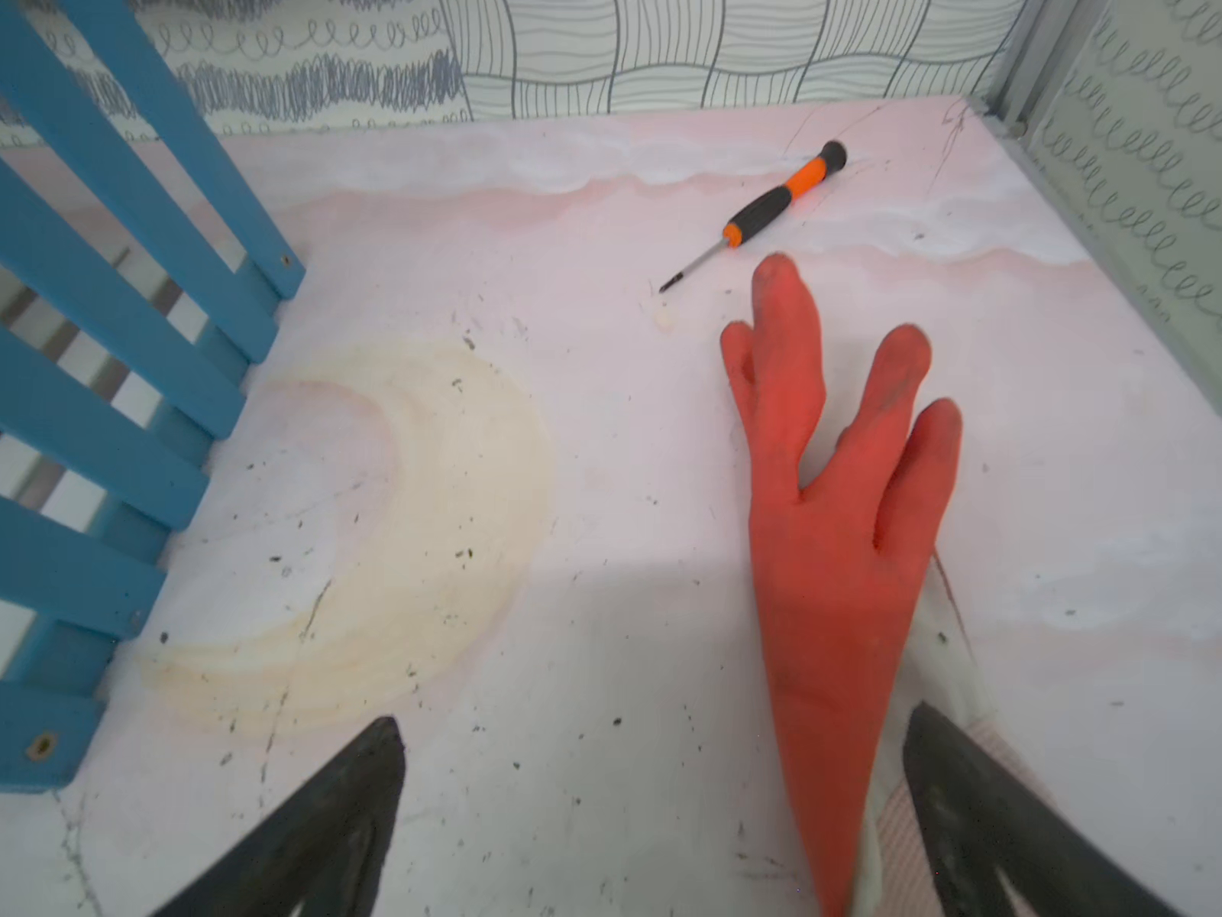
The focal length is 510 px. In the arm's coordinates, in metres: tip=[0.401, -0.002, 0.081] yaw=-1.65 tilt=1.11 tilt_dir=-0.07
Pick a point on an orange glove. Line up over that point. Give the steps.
Orange glove: pixel (839, 536)
Where the gripper would land: (650, 785)
Offset right in the image ≈ 0.056 m
Offset up in the image ≈ 0.056 m
Image right, in the arm's axes = (cos(yaw), sin(yaw)) = (cos(-1.65), sin(-1.65)) = (-0.079, -0.997)
Image up, in the arm's axes = (-sin(yaw), cos(yaw)) = (0.997, -0.079)
Move = offset right * image right + offset up * image up = 0.056 * (-0.079, -0.997) + 0.056 * (0.997, -0.079) = (0.051, -0.060) m
Target = tip + move = (0.401, -0.002) + (0.051, -0.060) = (0.452, -0.062) m
Length of the move = sqrt(0.051^2 + (-0.060)^2) = 0.079 m
Lined up to begin with (within 0.02 m)? 0.079 >= 0.02, so no
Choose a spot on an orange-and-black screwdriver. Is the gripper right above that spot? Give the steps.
Orange-and-black screwdriver: pixel (773, 202)
Where the gripper would land: (650, 785)
Offset right in the image ≈ 0.062 m
Offset up in the image ≈ 0.240 m
Image right, in the arm's axes = (cos(yaw), sin(yaw)) = (cos(-1.65), sin(-1.65)) = (-0.079, -0.997)
Image up, in the arm's axes = (-sin(yaw), cos(yaw)) = (0.997, -0.079)
Move = offset right * image right + offset up * image up = 0.062 * (-0.079, -0.997) + 0.240 * (0.997, -0.079) = (0.234, -0.081) m
Target = tip + move = (0.401, -0.002) + (0.234, -0.081) = (0.635, -0.083) m
Length of the move = sqrt(0.234^2 + (-0.081)^2) = 0.248 m
Lined up (within 0.02 m)? 0.248 >= 0.02, so no
